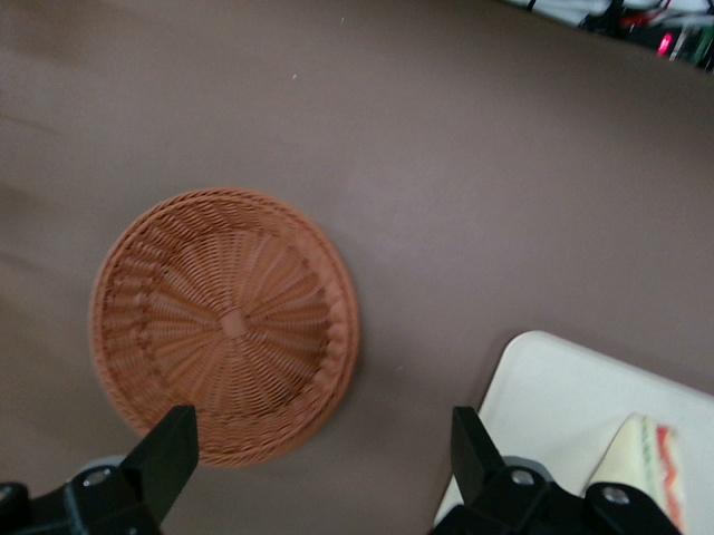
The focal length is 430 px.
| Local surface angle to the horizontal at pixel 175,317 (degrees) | 1° |
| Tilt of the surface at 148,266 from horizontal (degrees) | 51° |
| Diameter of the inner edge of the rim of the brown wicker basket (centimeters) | 27 cm |
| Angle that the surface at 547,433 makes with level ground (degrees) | 0° |
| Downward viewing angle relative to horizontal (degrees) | 84° |
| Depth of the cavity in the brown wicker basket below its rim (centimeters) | 4 cm |
